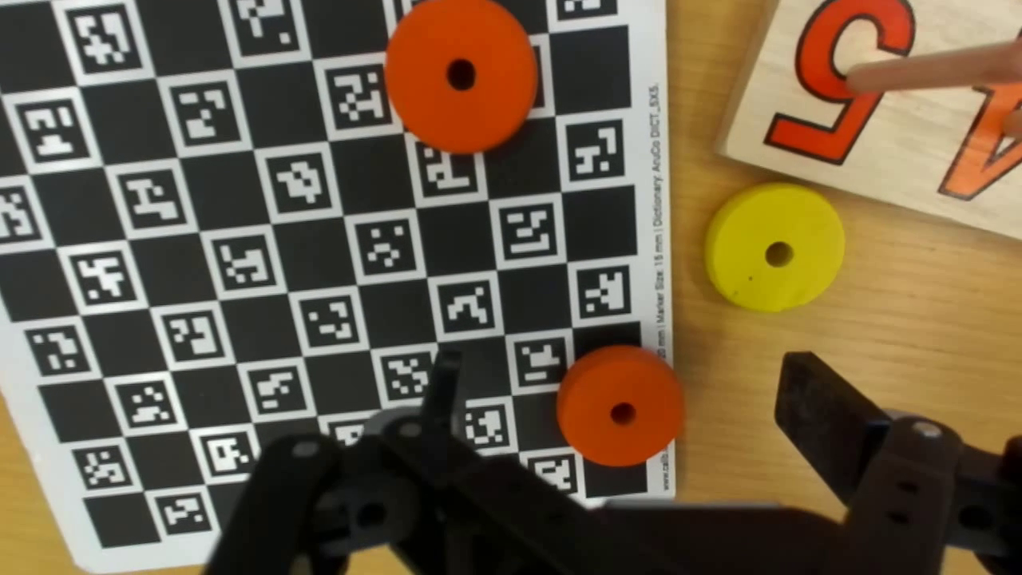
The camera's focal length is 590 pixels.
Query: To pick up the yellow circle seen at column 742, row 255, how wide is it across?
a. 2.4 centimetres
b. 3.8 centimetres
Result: b
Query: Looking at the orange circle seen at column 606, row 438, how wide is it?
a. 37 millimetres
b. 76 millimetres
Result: a
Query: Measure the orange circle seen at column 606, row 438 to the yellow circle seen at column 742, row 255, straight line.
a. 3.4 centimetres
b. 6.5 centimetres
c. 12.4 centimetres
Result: b
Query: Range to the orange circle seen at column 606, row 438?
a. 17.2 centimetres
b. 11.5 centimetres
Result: a
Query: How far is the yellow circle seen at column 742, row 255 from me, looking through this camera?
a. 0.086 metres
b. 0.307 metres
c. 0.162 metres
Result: c
